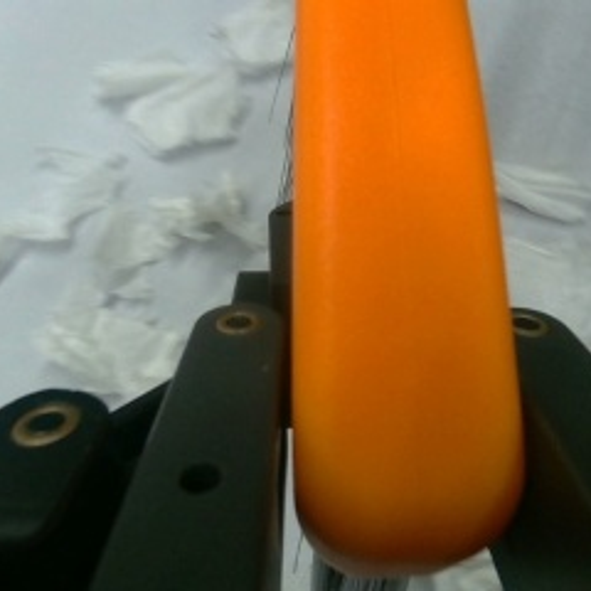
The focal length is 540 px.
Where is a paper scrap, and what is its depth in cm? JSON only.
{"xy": [254, 30], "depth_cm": 25.8}
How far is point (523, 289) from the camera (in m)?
0.20
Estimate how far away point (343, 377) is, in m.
0.07
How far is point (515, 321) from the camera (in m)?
0.09
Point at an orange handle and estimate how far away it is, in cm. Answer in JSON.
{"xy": [407, 422], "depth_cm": 6.7}
